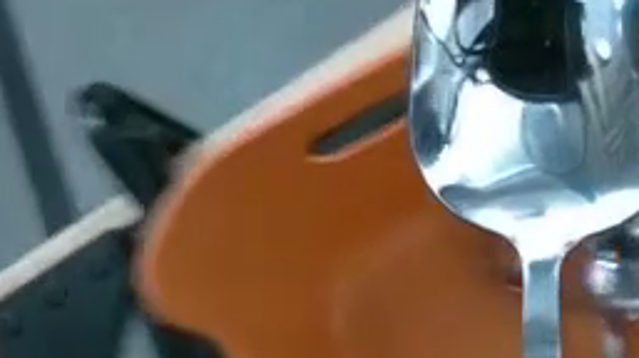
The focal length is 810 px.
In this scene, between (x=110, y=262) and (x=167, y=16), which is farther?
(x=167, y=16)

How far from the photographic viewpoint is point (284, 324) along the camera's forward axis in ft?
0.804

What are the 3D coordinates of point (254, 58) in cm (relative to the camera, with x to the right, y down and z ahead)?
(-9.3, -18.5, 132.3)

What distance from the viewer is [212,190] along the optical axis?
0.211 metres

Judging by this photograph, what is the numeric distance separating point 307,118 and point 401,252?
7.3 centimetres

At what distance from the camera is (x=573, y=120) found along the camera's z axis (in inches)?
4.05

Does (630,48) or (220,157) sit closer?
(630,48)

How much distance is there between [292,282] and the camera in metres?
0.246

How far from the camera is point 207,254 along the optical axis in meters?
0.218

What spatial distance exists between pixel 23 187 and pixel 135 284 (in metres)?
1.251

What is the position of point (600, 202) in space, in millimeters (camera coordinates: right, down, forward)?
(37, 3, 101)

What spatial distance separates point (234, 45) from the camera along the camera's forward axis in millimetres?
1345

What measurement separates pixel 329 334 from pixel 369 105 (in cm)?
8.7

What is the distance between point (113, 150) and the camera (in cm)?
27.7

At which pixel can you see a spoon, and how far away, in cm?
(548, 55), 10.4 cm

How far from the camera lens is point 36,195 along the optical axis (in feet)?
4.735

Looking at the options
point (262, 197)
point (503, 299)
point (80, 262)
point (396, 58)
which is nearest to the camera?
point (396, 58)

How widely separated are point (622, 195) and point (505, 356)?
149 millimetres
